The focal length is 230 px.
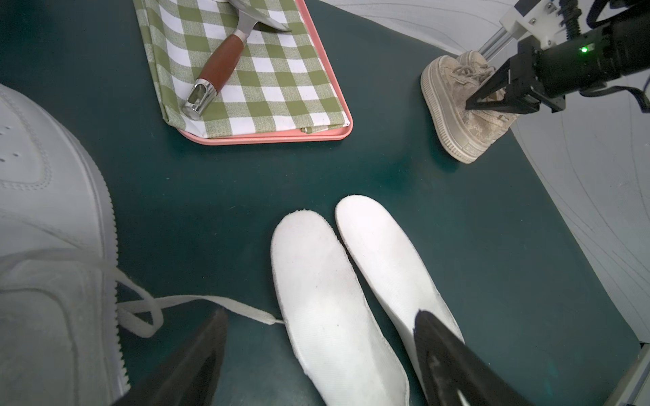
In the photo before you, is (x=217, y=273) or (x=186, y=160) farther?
(x=186, y=160)

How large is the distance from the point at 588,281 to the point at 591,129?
30.6 centimetres

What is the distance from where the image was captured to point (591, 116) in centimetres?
49.3

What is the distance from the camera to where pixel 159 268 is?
17.3 cm

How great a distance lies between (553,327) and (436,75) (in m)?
0.432

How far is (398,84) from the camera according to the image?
42.9 cm

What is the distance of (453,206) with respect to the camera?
13.92 inches

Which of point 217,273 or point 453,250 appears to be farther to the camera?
point 453,250

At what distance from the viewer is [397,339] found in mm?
230

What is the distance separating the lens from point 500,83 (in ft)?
1.092

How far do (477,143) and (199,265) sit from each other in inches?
17.44

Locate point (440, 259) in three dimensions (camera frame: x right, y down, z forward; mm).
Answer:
(154, 73, 298)

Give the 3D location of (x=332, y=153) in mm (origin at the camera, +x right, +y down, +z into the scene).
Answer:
(12, -55, 292)

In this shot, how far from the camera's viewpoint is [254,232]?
214 mm

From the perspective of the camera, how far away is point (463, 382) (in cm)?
6.5

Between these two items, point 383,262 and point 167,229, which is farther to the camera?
point 383,262

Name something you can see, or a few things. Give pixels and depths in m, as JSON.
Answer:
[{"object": "shoe", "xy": [450, 119], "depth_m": 0.398}, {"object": "insoles", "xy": [317, 298], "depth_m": 0.197}, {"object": "tray", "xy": [267, 139], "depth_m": 0.248}]

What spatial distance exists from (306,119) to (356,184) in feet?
0.318
